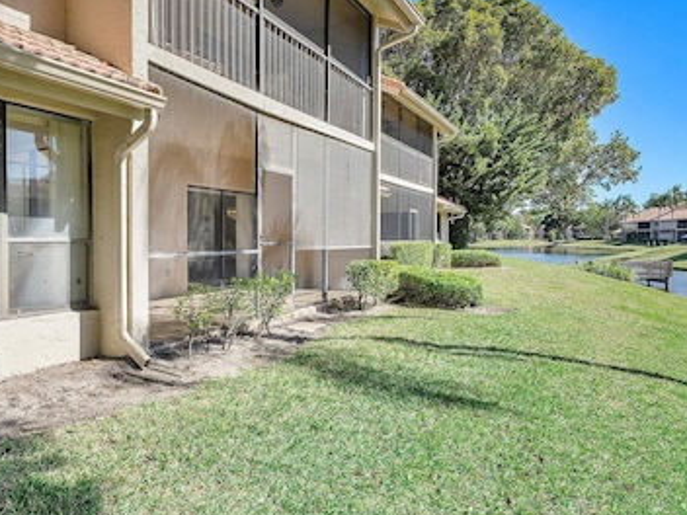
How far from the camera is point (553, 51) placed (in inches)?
1290

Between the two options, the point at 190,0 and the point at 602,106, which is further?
the point at 602,106

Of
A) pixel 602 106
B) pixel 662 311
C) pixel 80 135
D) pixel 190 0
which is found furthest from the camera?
pixel 602 106

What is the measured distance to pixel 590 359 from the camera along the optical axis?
331 inches

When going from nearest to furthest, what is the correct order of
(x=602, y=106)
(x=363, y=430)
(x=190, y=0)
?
(x=363, y=430)
(x=190, y=0)
(x=602, y=106)

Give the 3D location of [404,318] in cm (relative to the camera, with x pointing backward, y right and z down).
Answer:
(-1013, 105, 114)

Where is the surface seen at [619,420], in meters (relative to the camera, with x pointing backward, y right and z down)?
(-5.89, 2.72, 1.64)

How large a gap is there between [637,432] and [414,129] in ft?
49.5

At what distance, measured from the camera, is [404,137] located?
60.2 feet

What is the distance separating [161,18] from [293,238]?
4645 mm

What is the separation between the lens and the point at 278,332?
8309 mm

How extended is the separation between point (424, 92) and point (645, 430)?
26.9m

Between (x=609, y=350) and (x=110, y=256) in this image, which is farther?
(x=609, y=350)

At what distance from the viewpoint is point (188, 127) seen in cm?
796

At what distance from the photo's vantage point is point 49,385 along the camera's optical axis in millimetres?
4817

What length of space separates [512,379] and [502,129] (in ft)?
73.1

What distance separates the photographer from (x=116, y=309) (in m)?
5.68

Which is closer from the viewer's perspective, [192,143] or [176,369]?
[176,369]

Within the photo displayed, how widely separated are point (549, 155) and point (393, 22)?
21.5 m

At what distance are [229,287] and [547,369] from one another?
440 centimetres

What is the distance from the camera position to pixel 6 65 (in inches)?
158

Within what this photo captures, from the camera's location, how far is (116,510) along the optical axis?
294 cm

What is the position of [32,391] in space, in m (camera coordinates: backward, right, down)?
(-4.62, -3.07, 1.32)
